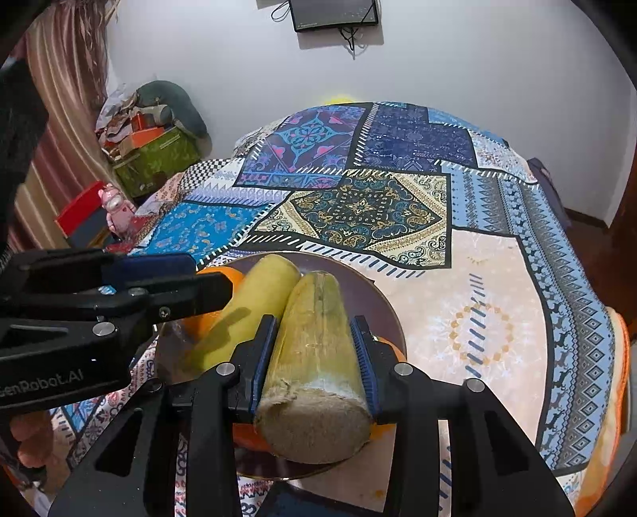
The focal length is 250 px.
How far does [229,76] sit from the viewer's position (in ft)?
3.434

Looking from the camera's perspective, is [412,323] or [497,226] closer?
[412,323]

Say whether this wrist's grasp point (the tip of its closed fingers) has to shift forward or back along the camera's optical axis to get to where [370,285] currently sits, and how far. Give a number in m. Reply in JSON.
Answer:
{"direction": "forward", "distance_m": 0.069}

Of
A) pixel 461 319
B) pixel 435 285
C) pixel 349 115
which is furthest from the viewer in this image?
pixel 349 115

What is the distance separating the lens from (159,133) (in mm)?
1131

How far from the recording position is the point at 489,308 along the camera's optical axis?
0.525 ft

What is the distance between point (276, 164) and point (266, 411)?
1.417 feet

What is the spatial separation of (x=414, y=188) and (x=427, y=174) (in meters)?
0.038

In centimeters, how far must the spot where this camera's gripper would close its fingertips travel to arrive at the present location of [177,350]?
12.4

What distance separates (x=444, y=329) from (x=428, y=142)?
13.67 inches

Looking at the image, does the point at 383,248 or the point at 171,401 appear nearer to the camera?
the point at 171,401

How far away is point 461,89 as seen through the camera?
31.97 inches

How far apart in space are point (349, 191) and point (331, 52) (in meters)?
1.064

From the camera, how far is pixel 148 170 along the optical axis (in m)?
1.120

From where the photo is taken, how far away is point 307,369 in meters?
0.075

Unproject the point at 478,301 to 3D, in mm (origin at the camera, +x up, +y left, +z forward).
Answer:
(-32, -139, 170)

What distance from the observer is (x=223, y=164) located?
78.9 cm

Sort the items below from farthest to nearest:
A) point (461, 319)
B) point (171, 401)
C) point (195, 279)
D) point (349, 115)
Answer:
point (349, 115) > point (461, 319) > point (195, 279) > point (171, 401)

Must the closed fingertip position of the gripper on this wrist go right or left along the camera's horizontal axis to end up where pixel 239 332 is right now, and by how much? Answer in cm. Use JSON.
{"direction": "left", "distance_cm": 4.1}

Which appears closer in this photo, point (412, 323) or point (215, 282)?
point (215, 282)

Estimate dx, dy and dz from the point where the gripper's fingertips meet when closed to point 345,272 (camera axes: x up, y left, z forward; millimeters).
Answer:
(29, -28, 84)

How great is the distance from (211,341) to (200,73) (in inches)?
63.66

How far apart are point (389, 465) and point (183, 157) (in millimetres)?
1689

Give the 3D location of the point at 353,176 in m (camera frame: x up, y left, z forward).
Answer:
(0.137, -0.065, 0.367)

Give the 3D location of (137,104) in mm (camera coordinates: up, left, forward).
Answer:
(1057, 1158, 1061)

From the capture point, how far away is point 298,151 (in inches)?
16.65

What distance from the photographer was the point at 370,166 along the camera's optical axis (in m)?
0.366
